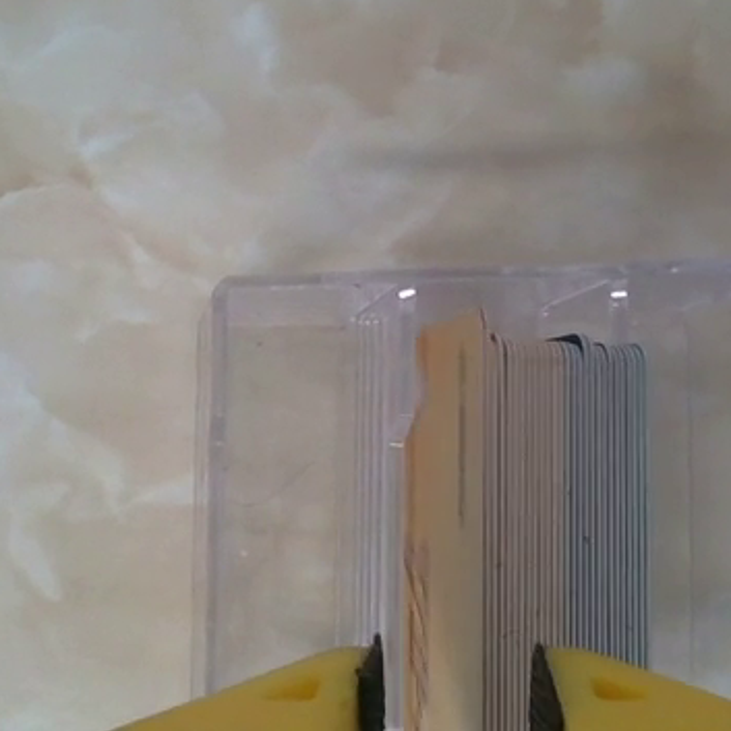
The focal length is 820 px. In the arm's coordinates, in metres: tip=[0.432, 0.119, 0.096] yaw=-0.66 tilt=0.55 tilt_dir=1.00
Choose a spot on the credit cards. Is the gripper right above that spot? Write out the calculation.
Credit cards: pixel (516, 475)
Spot straight below the gripper: (465, 647)
Gap right in the picture: about 0.007 m
Gap up in the picture: about 0.024 m
Picture right, in the arm's axes = (cos(yaw), sin(yaw)) = (cos(-0.66), sin(-0.66)) = (0.790, -0.613)
Picture up, in the arm's axes = (-sin(yaw), cos(yaw)) = (0.613, 0.790)
Move = gap right * picture right + gap up * picture up = 0.007 * (0.790, -0.613) + 0.024 * (0.613, 0.790) = (0.020, 0.015) m
New position = tip + move = (0.432, 0.119) + (0.020, 0.015) = (0.452, 0.134) m
Length of the move = sqrt(0.020^2 + 0.015^2) = 0.025 m
Lined up (within 0.02 m)? 0.025 >= 0.02, so no
